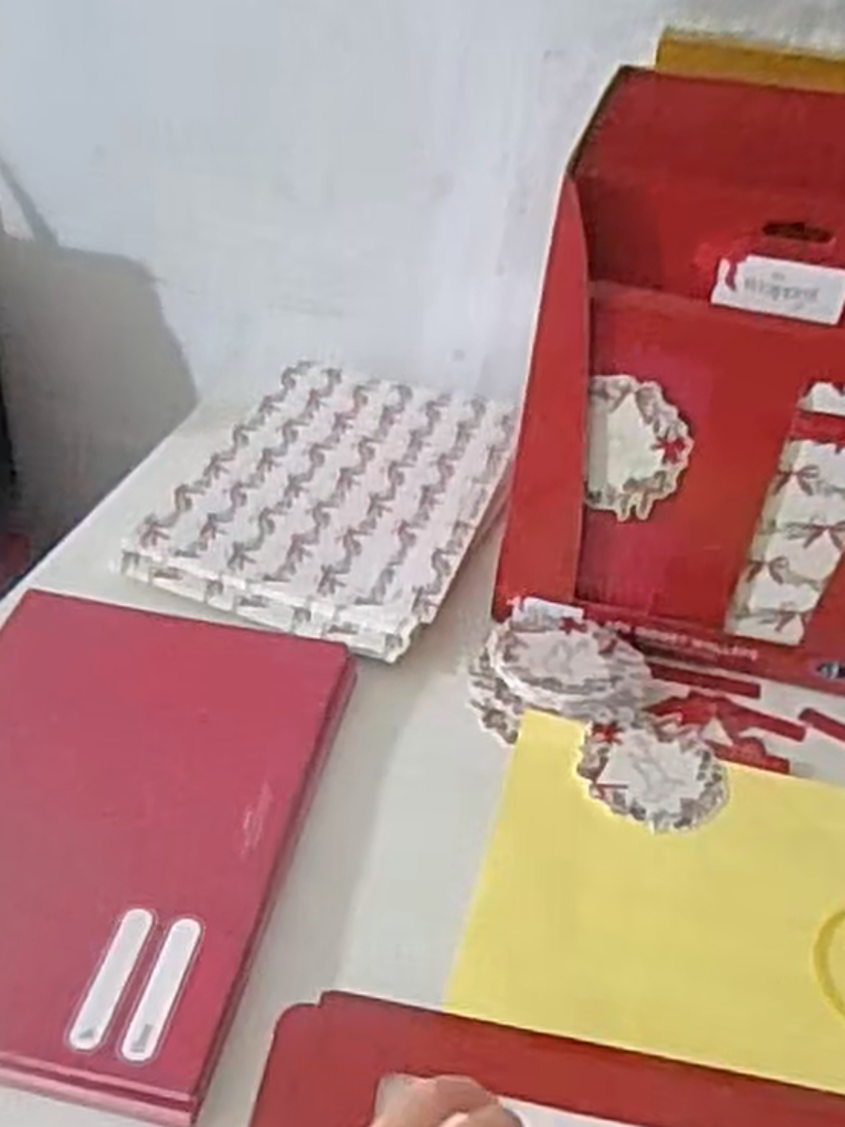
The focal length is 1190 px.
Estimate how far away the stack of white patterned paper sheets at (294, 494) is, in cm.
73.6
